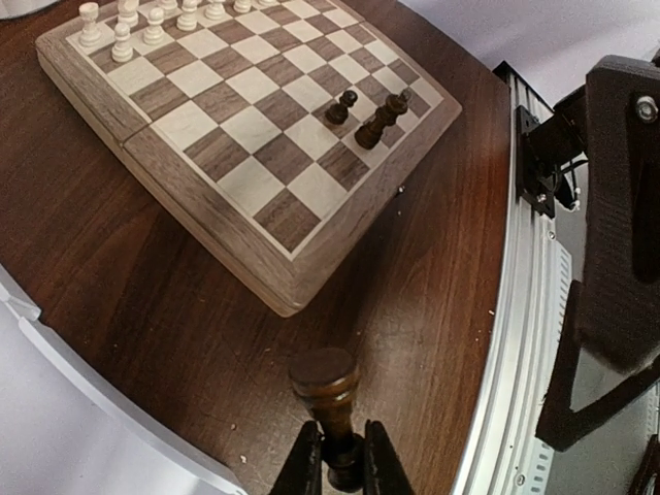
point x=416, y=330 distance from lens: 242 millimeters
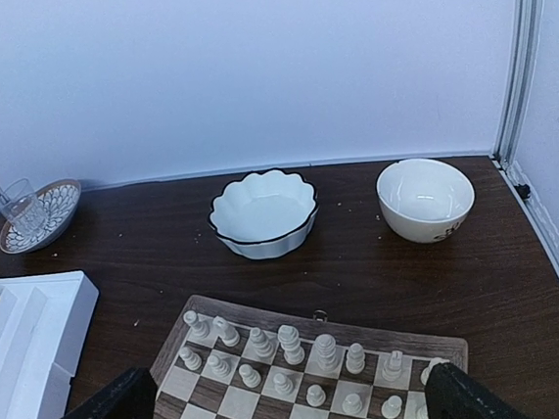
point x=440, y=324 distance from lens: 296 millimeters
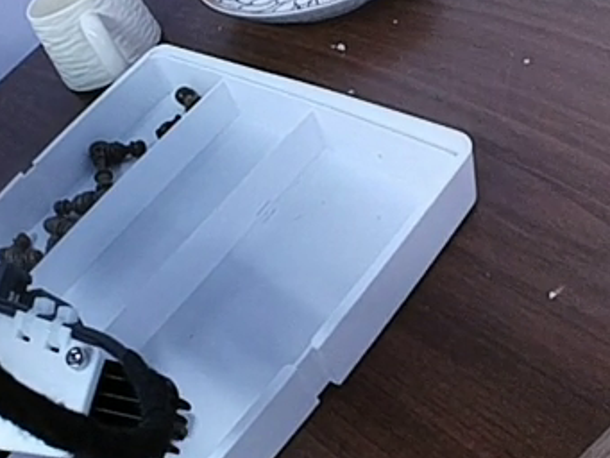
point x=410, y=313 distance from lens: 297 millimeters
